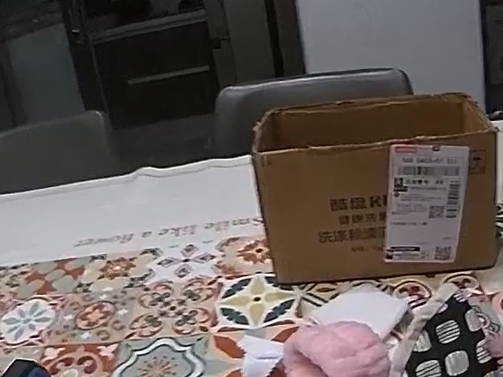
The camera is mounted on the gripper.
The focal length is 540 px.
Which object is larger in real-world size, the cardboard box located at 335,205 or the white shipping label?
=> the cardboard box
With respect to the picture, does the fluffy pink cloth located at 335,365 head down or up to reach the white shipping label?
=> up
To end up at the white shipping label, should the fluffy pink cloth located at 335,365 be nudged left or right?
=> right
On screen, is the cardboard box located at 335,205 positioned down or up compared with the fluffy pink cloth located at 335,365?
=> up
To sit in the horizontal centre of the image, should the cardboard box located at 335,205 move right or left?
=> left
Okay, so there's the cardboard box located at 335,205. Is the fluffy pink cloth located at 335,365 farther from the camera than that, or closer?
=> closer
